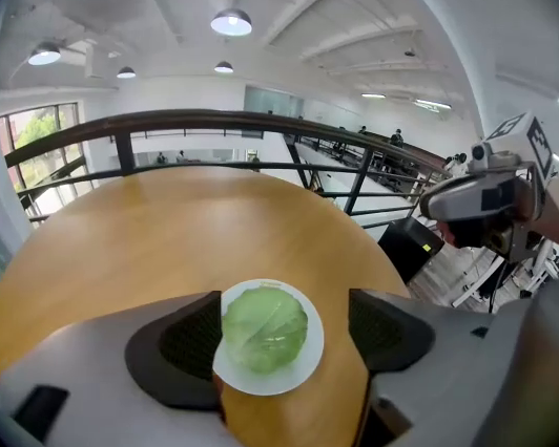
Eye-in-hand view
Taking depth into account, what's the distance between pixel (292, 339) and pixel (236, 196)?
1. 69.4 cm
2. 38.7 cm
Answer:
2. 38.7 cm
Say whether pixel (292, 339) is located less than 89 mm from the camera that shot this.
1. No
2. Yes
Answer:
1. No
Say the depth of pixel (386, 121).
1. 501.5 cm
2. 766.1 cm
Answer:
1. 501.5 cm
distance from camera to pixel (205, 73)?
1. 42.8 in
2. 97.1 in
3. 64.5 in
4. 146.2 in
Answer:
4. 146.2 in
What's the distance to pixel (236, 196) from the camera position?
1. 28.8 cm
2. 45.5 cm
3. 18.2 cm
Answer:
2. 45.5 cm
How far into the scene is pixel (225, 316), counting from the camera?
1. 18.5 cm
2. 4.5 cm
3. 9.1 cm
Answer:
1. 18.5 cm
